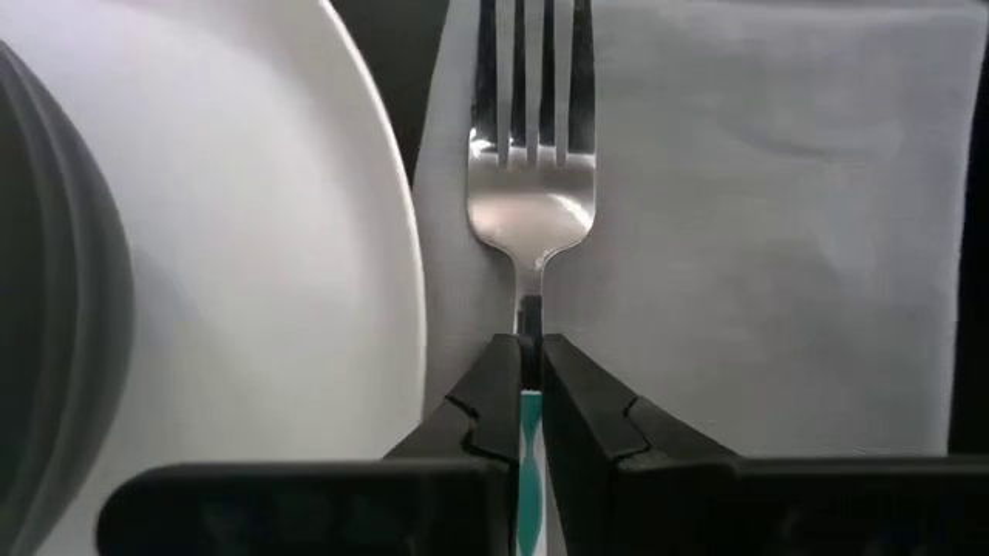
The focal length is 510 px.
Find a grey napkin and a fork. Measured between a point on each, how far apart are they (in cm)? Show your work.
Grey napkin: pixel (773, 232), depth: about 11.5 cm
Fork: pixel (530, 147), depth: about 11.6 cm
Difference across the image: about 5.9 cm
Depth difference = 11.6 - 11.5 = 0.1 cm
Straight-line distance = sqrt(difference across the image^2 + depth difference^2) = sqrt(5.9^2 + 0.1^2) = 5.9 cm
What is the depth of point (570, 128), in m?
0.115
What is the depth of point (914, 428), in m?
0.109
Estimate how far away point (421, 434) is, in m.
0.064
